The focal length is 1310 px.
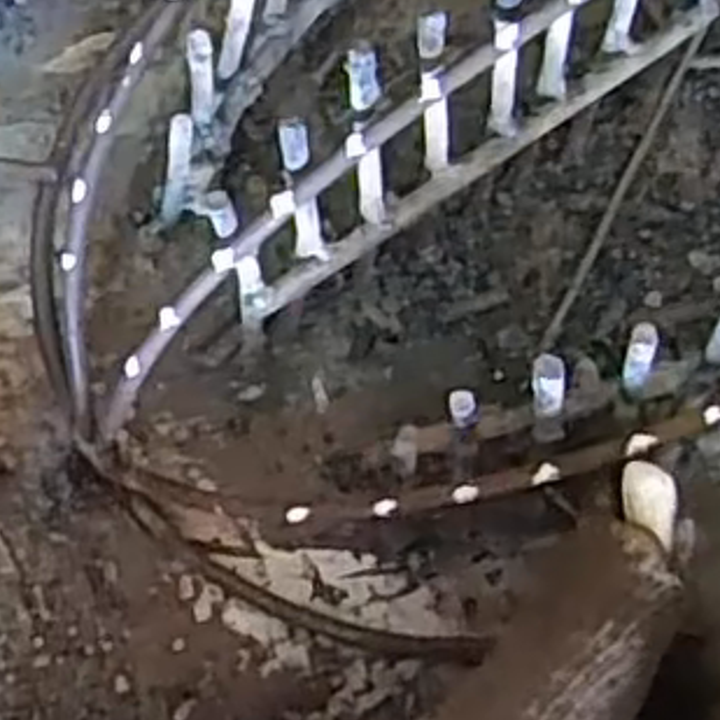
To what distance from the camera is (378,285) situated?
369 mm

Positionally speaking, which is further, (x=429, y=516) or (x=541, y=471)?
(x=429, y=516)

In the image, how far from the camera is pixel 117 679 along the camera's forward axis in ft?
1.10

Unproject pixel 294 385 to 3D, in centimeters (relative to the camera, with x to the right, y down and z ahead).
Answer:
(-1.8, 0.7, 36.5)

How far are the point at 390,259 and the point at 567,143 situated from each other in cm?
6.6

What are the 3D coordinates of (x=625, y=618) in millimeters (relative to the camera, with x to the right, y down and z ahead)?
(51, 49, 257)

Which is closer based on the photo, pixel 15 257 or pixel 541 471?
pixel 541 471

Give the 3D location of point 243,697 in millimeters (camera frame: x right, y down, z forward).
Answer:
(-29, 83, 338)

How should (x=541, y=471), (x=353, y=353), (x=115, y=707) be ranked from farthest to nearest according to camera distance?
(x=353, y=353)
(x=115, y=707)
(x=541, y=471)

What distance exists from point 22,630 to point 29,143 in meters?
0.14

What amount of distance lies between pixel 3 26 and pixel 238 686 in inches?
8.00

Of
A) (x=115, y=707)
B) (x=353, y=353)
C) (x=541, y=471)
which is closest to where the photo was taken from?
(x=541, y=471)

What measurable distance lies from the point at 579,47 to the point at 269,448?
0.13 meters

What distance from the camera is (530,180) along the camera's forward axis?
0.39 m

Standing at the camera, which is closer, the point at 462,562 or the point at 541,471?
the point at 541,471

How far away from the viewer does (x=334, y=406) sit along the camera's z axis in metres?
0.36

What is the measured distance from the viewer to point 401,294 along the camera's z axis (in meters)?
0.37

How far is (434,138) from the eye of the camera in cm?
31.9

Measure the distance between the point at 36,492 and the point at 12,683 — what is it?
0.05 meters

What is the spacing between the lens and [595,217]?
0.38m

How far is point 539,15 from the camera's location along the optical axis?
0.925 feet

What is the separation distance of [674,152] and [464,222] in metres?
0.07

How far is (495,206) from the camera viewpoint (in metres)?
0.38
